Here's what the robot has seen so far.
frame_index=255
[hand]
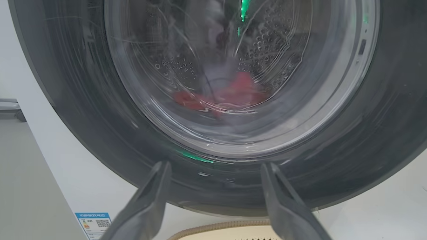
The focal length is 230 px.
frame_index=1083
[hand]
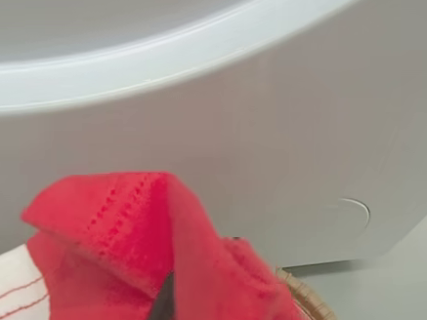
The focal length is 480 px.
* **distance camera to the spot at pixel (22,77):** 186 mm
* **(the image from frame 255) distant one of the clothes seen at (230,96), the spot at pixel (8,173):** the spot at pixel (8,173)
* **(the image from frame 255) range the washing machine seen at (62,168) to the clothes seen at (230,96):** 303 mm
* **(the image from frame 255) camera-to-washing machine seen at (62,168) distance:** 366 mm
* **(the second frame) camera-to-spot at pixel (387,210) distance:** 334 mm
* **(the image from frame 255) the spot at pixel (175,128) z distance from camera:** 348 mm
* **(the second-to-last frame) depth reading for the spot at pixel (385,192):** 673 mm
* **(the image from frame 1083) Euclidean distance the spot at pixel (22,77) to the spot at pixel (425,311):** 375 mm
